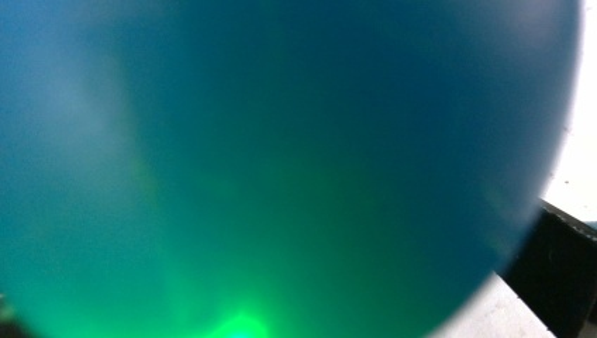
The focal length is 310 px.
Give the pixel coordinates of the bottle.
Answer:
[282,162]

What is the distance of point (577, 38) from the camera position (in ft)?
0.76

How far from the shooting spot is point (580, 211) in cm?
15.9

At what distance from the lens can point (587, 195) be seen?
0.16 metres

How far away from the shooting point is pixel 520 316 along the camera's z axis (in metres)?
0.14

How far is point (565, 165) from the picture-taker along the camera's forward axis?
0.17m

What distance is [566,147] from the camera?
0.18 m
